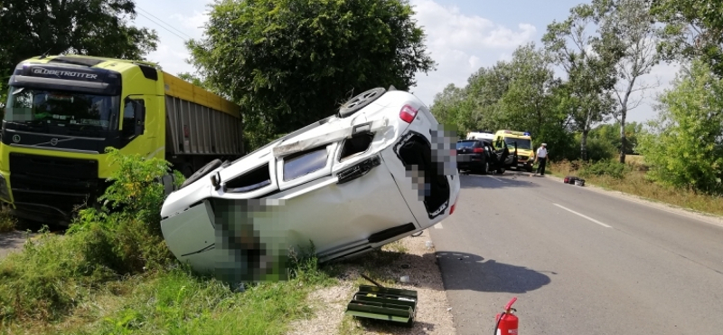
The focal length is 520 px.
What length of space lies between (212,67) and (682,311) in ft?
71.3

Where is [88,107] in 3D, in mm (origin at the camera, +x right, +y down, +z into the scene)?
(-5120, -1125, 9797)

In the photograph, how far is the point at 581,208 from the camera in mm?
13750

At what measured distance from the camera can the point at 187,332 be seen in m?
4.27

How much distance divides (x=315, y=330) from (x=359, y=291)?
844 millimetres

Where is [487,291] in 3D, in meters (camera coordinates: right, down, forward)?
(1.46, 1.42, 6.04)

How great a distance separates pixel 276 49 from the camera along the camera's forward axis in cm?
2122

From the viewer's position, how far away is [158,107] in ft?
38.0

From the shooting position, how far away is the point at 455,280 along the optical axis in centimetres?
645

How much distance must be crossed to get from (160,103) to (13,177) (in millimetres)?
3252

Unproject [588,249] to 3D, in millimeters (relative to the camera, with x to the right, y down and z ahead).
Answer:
(3649, 1313, 8398)

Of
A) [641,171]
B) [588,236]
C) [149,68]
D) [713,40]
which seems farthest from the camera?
[641,171]

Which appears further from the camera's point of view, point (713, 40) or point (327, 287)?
point (713, 40)

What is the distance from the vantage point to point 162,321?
15.5 ft

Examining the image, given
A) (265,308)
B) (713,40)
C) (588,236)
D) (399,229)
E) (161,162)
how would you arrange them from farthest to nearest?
(713,40)
(588,236)
(161,162)
(399,229)
(265,308)

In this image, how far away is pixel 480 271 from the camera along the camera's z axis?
693 centimetres

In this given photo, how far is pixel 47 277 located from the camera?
5.74 meters

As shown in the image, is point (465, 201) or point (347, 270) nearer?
point (347, 270)

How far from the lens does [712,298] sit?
19.7ft

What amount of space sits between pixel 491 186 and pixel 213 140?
9.99 m

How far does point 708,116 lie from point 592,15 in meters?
21.2

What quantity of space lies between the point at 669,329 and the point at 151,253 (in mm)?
5885

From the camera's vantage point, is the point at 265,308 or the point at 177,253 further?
the point at 177,253
